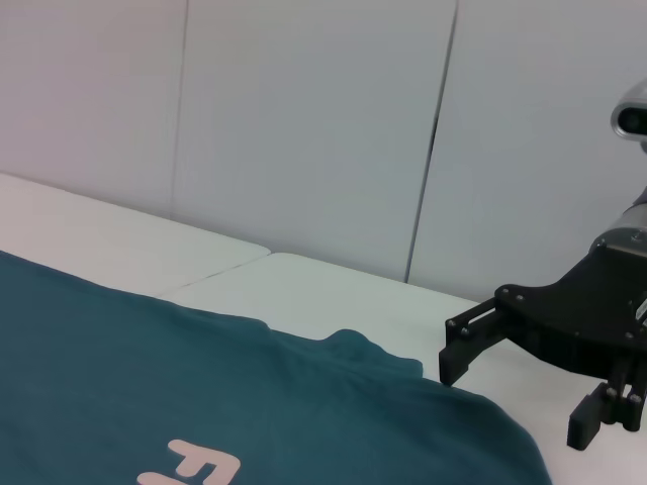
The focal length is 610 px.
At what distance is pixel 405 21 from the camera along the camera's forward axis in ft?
2.481

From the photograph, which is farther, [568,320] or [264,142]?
[264,142]

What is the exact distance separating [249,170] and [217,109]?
0.313ft

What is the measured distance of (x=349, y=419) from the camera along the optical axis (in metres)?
0.426

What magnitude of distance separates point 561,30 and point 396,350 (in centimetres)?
40.3

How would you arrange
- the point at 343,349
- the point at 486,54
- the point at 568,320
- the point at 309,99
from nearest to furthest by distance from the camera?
1. the point at 568,320
2. the point at 343,349
3. the point at 486,54
4. the point at 309,99

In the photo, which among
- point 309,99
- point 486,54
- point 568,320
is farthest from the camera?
point 309,99

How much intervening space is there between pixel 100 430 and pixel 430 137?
539 mm

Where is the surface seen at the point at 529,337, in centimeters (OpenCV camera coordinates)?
(12.3, 5.3, 35.8)

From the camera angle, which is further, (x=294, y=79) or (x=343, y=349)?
(x=294, y=79)

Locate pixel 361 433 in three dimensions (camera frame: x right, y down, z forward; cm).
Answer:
(3.0, 12.6, 41.2)

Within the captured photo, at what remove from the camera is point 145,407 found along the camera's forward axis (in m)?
0.405

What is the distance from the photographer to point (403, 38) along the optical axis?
2.495 ft

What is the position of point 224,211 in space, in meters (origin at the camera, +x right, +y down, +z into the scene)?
(-0.133, -0.050, 0.894)

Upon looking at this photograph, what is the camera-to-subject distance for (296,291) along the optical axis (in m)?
0.687

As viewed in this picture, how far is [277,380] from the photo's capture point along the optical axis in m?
0.465

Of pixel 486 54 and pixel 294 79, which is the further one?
pixel 294 79

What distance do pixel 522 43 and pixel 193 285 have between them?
454 mm

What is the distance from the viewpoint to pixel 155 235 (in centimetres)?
81.7

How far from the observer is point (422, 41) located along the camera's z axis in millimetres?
753

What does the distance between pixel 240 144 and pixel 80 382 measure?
0.504 meters

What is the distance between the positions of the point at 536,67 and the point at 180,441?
0.563 m

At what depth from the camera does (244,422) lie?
15.94 inches
